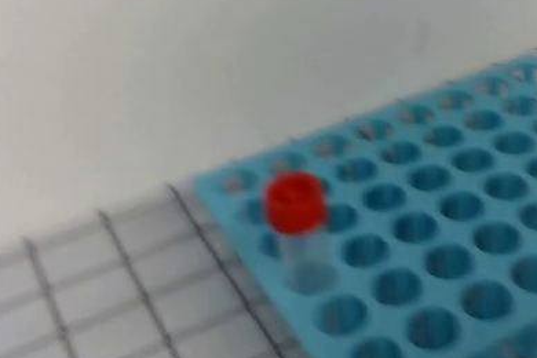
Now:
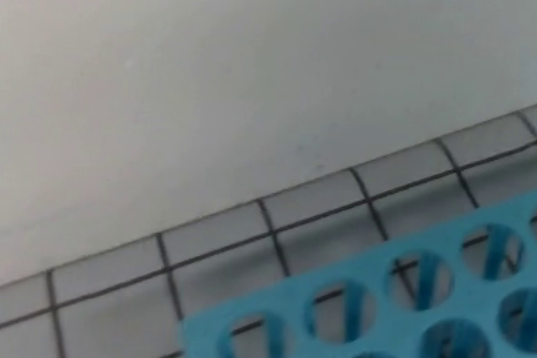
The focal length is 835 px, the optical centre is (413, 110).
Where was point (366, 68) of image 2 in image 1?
[287, 63]
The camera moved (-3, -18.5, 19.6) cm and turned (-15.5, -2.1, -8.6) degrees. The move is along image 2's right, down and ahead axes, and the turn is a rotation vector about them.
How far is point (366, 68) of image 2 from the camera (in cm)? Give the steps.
Match in image 1: (287, 63)
Lens distortion: small
Without the rotation = (287, 63) rotated by (15.5, 2.1, 8.6) degrees = (338, -189)
Parallax in y = -189 - 68 = -257 px
Pixels from centre = -189 - 110 = -299 px
Depth = (focal length * move down - pixels from centre * move ahead) / parallax = (835 * (-18.5) - (-299) * 19.6) / (-257) = (-15447.5 - (-5860.4)) / (-257) = -9587.1 / (-257) = 37.3 cm
